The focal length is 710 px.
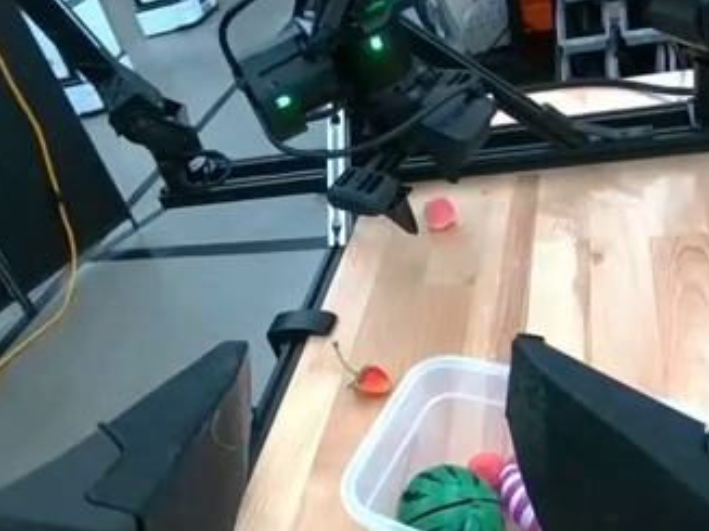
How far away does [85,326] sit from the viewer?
2.21m

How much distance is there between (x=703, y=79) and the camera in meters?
0.65

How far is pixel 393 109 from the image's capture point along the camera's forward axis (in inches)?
22.76

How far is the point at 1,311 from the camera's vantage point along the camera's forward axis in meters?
2.33

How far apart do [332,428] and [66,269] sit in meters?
2.28

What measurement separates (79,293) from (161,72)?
209.1 centimetres

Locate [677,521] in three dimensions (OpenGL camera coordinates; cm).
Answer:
(2.9, -2.3, -6.6)

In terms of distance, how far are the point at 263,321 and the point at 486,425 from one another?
5.168 ft

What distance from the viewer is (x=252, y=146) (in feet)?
9.56

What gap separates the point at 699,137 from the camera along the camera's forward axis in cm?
67.0

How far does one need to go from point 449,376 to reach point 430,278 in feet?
0.69

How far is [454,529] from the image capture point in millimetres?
366

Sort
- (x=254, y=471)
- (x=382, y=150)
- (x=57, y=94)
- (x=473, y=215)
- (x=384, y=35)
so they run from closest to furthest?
1. (x=254, y=471)
2. (x=384, y=35)
3. (x=382, y=150)
4. (x=473, y=215)
5. (x=57, y=94)

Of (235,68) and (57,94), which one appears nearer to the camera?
(235,68)

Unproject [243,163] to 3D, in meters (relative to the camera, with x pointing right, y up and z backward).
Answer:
(-0.139, 0.126, -0.863)

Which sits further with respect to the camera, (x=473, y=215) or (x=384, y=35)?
(x=473, y=215)

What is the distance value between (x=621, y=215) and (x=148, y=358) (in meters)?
1.61

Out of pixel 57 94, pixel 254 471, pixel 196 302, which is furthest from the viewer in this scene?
pixel 57 94

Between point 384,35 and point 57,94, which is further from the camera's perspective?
point 57,94

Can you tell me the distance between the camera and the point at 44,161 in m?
2.42

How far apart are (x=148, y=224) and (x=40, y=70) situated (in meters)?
0.68

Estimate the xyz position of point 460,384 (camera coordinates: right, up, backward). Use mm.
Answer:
(62, -71, -426)

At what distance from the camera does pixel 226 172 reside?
851mm
